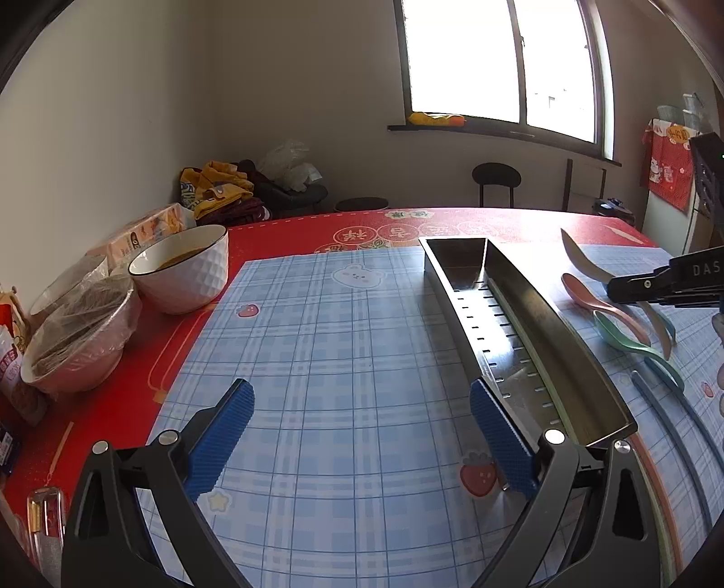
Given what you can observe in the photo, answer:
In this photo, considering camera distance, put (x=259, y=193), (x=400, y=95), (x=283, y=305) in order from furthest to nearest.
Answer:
(x=400, y=95), (x=259, y=193), (x=283, y=305)

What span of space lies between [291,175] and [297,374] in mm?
934

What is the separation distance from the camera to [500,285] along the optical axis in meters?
0.288

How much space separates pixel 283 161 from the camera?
3.048ft

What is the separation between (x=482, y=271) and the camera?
0.326 m

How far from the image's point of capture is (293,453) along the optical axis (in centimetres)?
15.7

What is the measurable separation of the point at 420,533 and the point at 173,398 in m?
0.215

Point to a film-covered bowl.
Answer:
[82,335]

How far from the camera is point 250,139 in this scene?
104.8cm

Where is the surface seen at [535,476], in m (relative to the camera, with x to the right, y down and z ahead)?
(0.048, 0.048, 0.054)

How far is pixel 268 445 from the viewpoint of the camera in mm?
161

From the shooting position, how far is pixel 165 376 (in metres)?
0.214

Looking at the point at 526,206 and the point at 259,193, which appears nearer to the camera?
the point at 259,193

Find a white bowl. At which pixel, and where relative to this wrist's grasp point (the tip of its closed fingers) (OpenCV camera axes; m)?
(181, 272), offset (-0.193, -0.066, 0.127)

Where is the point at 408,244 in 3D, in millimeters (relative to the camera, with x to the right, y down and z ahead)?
(73, -85, 411)

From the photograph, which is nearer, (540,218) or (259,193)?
(540,218)

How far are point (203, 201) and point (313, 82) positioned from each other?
0.769 meters

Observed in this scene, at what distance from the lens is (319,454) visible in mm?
156

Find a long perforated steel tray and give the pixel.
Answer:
(557, 326)

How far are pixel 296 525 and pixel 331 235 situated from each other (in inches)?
16.68
